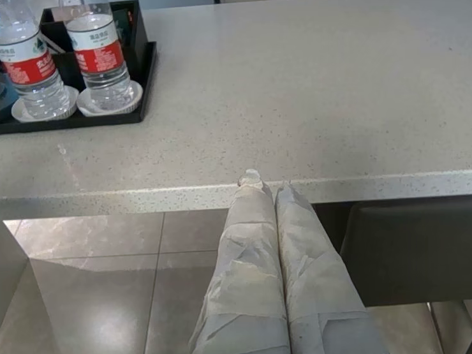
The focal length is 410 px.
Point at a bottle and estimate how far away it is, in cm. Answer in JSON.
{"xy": [19, 51], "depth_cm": 52.9}
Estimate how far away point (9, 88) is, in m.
0.636
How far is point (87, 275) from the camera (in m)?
1.423
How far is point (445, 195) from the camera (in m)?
0.534
